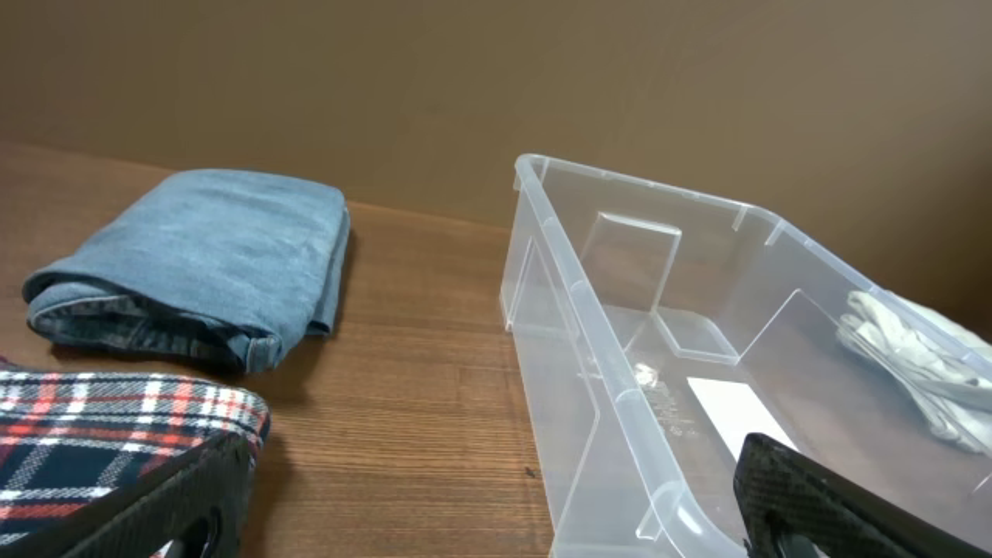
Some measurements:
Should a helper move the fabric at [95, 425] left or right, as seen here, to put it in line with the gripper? Right
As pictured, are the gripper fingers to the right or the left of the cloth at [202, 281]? Right
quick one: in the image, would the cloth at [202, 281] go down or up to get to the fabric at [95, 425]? Down
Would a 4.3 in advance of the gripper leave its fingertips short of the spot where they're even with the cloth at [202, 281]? Yes
